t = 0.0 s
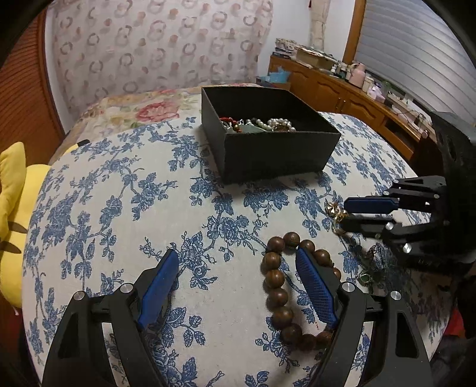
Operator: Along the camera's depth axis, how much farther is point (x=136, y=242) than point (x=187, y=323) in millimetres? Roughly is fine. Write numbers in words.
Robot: Thirty-one millimetres
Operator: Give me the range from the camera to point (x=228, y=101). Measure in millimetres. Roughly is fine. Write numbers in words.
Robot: Two hundred twenty-two millimetres
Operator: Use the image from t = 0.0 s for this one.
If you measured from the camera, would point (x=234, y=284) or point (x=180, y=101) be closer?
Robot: Point (x=234, y=284)
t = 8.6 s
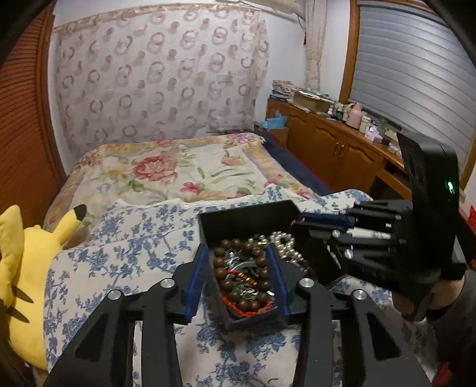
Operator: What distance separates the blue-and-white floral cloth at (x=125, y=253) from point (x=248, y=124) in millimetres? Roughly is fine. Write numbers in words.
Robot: Two thousand one hundred seventeen millimetres
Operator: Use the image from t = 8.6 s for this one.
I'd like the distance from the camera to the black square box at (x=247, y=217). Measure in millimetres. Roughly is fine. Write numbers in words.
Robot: Two hundred thirty-three millimetres
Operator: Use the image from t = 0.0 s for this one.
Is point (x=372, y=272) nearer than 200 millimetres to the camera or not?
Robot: Yes
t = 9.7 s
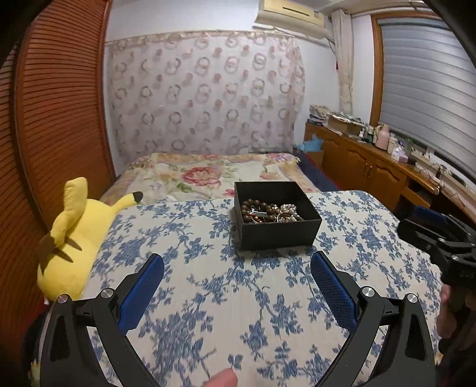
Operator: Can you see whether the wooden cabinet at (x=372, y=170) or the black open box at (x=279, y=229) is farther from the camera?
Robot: The wooden cabinet
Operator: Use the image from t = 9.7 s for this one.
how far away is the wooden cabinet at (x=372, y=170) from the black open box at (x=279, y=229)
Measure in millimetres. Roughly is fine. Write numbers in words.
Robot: One thousand four hundred sixty-five millimetres
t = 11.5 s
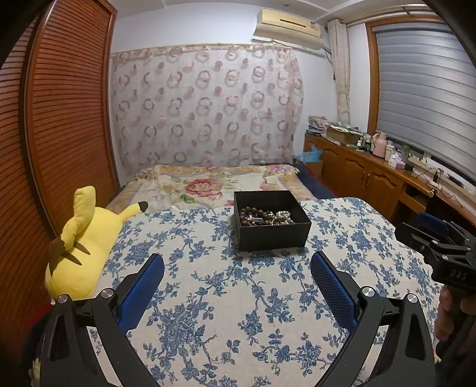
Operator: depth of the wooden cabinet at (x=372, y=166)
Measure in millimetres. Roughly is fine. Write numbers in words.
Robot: One thousand two hundred twenty-nine millimetres
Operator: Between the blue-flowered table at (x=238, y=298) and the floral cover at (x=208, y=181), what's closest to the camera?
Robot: The blue-flowered table
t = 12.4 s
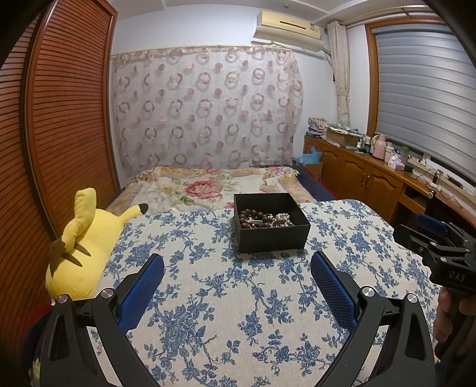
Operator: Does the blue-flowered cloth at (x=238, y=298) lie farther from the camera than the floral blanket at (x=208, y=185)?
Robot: No
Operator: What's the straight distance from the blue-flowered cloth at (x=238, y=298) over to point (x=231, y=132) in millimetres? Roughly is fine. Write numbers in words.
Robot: Two thousand fifty-nine millimetres
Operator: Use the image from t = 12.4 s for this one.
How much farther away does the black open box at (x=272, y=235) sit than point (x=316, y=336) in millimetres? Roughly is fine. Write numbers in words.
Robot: One hundred twenty-nine millimetres
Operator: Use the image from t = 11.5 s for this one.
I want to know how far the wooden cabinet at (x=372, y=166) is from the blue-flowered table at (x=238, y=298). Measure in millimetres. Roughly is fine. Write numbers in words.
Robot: One thousand five hundred seventy-six millimetres
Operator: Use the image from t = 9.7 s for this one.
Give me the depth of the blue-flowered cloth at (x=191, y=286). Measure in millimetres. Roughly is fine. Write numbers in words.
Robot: Two hundred twenty-six millimetres
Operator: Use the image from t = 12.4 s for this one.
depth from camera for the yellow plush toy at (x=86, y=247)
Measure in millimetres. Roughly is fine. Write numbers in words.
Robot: Four hundred twelve millimetres
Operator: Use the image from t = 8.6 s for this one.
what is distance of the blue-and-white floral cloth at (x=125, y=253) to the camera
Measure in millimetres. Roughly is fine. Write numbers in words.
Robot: Two hundred twelve millimetres
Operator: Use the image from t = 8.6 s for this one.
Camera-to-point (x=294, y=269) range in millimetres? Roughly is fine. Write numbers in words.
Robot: Ninety-two millimetres
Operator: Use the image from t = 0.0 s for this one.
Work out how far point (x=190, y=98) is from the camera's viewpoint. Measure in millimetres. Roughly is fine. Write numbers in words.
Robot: Nine hundred seventy-nine millimetres
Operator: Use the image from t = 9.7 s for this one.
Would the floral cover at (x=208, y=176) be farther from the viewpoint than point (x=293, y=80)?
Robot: No
